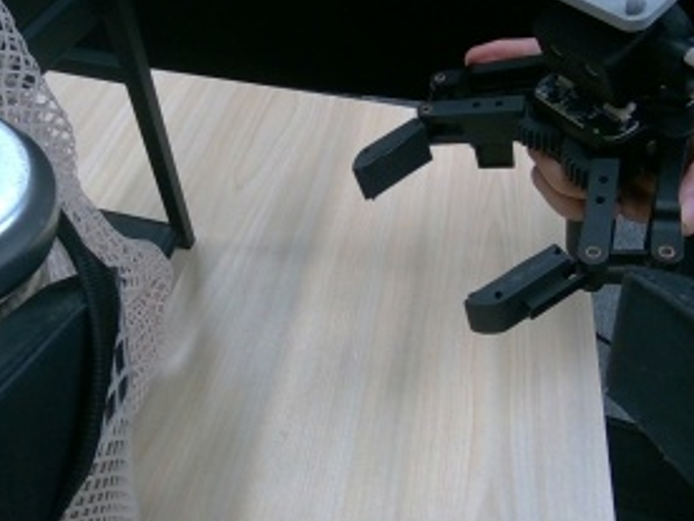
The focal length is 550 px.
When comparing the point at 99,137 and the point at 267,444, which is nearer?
the point at 267,444

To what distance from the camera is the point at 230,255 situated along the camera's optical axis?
0.379 meters

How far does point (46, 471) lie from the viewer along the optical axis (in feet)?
0.227

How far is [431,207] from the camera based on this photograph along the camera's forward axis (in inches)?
16.33

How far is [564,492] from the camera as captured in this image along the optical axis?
0.974ft

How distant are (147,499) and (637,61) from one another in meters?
0.299

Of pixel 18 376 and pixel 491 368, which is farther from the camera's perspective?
pixel 491 368

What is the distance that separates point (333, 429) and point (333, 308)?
0.080 m

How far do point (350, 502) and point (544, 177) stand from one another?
19.1cm

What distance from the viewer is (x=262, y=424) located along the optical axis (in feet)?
1.013

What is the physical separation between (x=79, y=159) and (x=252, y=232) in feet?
0.541

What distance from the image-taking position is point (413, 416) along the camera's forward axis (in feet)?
1.039

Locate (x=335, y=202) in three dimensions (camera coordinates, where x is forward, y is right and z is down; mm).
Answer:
(413, -9, -44)

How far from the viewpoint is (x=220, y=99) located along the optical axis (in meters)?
0.481

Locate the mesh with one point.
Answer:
(101,476)

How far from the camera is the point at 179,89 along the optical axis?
19.13 inches

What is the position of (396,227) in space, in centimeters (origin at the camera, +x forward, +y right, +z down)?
(40.2, 3.5, -2.4)

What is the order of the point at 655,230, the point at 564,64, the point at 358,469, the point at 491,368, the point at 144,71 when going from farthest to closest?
the point at 491,368, the point at 358,469, the point at 144,71, the point at 564,64, the point at 655,230
